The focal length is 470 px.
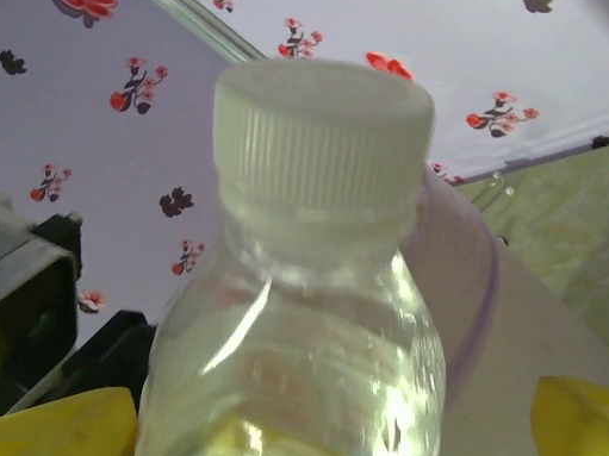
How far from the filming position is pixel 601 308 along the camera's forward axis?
464 millimetres

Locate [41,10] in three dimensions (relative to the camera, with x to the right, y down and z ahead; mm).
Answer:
(-426, -354, 759)

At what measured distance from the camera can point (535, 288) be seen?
0.846ft

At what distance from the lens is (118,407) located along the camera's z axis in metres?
0.091

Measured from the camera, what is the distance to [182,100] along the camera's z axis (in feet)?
2.735

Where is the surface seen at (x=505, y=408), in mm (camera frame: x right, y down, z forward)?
(102, 92, 230)

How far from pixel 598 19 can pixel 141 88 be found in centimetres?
68.3

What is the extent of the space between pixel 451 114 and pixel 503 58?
6.00 inches

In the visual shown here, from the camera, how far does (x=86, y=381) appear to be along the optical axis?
0.166m

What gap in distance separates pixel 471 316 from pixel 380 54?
0.576 m

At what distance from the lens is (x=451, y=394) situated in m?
0.219

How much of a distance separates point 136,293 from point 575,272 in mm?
643

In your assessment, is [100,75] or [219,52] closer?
[100,75]

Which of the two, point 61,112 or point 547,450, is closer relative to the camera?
point 547,450

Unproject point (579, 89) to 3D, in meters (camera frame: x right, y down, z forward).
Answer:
(0.349, -0.176, 0.568)

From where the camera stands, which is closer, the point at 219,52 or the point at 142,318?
the point at 142,318

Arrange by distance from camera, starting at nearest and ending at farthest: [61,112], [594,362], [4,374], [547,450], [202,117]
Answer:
[547,450] < [4,374] < [594,362] < [61,112] < [202,117]

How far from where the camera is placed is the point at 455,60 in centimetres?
63.7

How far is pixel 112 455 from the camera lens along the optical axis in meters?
0.089

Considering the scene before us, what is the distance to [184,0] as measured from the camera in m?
0.826

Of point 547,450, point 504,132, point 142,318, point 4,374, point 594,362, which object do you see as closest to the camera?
point 547,450

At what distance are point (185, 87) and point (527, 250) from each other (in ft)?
2.058

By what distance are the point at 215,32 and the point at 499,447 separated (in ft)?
2.668
